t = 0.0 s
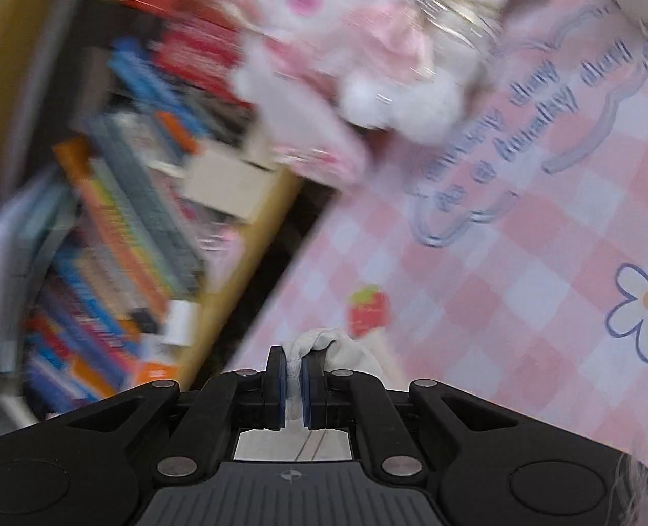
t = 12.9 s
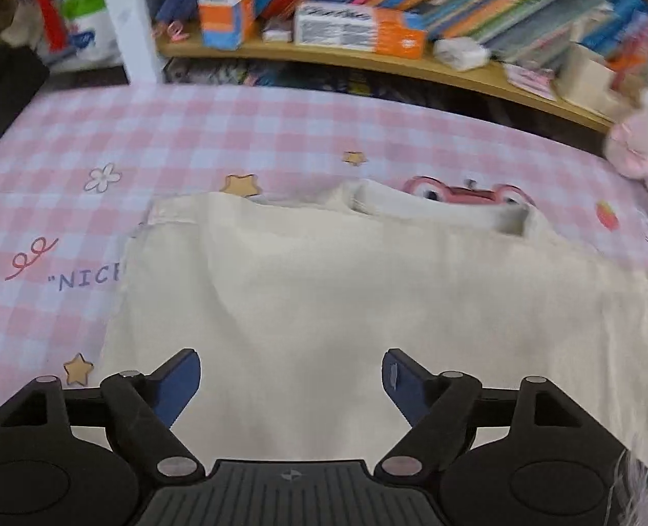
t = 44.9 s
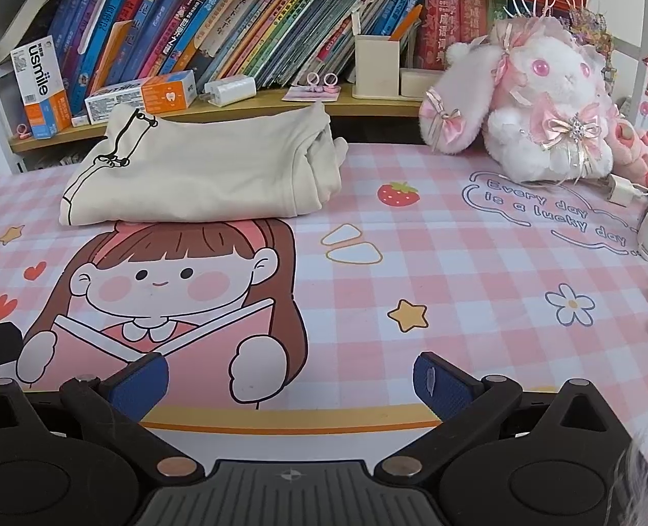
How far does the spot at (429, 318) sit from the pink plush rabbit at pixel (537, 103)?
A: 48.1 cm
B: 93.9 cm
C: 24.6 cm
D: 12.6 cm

C: 24.6 cm

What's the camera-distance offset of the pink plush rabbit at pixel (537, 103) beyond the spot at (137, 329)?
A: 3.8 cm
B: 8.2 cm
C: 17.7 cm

B: 8.2 cm

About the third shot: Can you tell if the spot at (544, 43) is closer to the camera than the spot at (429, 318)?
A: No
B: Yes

A: No

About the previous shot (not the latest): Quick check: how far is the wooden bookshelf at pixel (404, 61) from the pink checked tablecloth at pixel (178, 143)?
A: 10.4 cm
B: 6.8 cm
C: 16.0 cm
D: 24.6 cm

D: 24.6 cm

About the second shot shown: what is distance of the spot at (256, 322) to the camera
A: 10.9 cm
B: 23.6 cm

B: 23.6 cm

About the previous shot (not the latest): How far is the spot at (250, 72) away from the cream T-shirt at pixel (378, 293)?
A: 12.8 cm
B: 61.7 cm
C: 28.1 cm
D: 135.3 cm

C: 28.1 cm

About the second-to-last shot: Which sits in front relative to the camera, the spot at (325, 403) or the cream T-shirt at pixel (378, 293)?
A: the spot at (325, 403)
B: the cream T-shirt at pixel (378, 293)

A: the spot at (325, 403)

